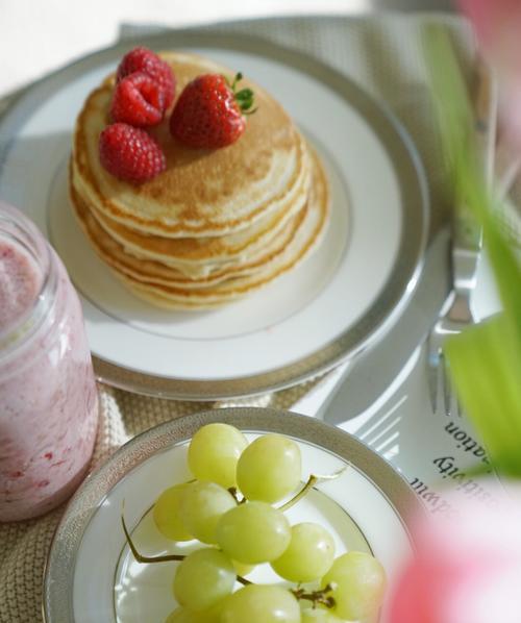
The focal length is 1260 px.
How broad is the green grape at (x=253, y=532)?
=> 2.0 cm
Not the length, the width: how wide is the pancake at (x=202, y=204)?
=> 11.0 cm
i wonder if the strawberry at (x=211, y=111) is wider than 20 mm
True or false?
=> True
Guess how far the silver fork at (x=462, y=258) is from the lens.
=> 56.1 cm
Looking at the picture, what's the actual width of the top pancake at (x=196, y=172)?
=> 9.7 cm
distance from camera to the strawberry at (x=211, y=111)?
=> 51.7 cm
